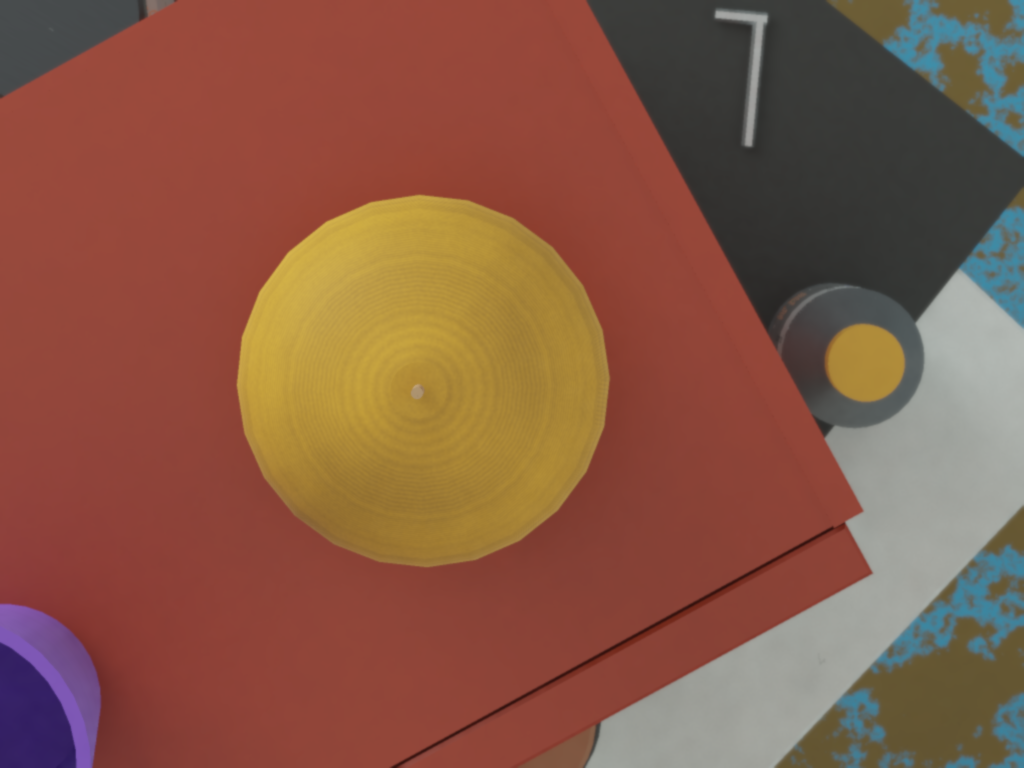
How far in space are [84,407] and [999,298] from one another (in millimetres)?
1406

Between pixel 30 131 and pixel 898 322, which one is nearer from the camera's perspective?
pixel 30 131

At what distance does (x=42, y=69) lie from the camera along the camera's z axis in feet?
4.019

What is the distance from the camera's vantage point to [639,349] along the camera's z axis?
0.732m

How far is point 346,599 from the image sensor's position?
28.95 inches

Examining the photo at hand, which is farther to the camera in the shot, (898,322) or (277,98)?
(898,322)

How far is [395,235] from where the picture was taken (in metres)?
0.667

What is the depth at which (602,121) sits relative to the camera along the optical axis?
2.391 feet

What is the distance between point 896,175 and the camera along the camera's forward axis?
4.363ft

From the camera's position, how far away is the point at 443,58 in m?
0.728

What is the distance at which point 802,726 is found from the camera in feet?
4.408

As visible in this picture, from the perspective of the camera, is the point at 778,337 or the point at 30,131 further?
the point at 778,337

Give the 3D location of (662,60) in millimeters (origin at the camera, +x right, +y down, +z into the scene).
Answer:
(65, -140, 1327)

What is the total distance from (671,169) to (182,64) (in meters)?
0.119

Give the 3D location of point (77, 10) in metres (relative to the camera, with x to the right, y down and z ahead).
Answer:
(-0.174, -0.150, 1.224)

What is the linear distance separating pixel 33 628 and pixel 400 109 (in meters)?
0.152

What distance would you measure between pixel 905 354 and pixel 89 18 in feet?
1.159
